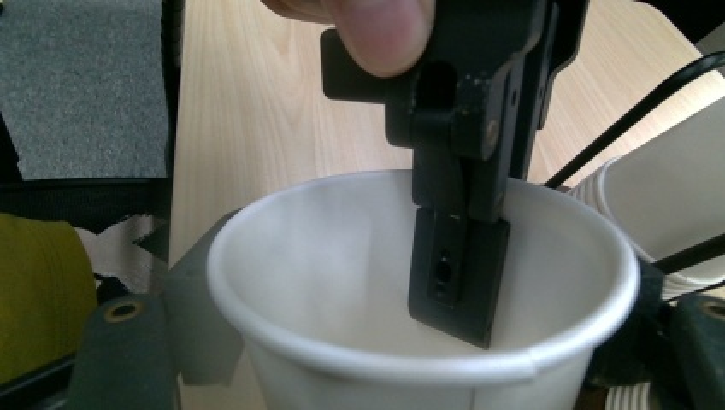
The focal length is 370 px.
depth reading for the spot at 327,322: 100 mm.
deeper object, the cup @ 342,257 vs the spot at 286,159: The spot at 286,159.
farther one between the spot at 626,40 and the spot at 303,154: The spot at 626,40.
